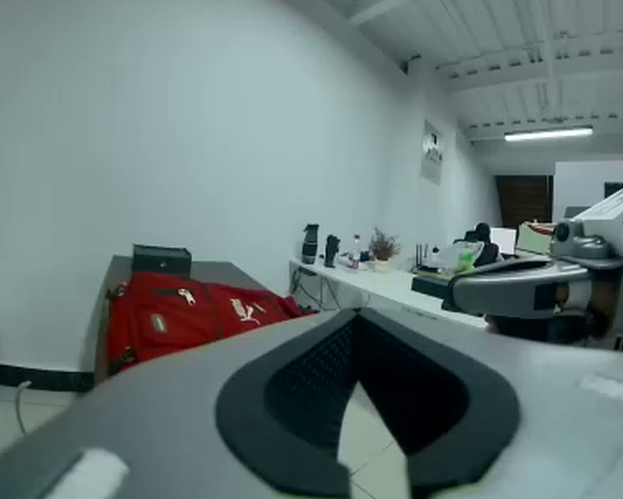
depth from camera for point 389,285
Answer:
124.9 cm.
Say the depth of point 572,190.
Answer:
325.9 cm.
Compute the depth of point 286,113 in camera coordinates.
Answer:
138.1 cm.
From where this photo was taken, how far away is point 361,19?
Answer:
140.1 cm.
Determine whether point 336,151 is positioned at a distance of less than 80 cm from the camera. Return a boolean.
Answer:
False
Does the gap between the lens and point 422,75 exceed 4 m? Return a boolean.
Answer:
False
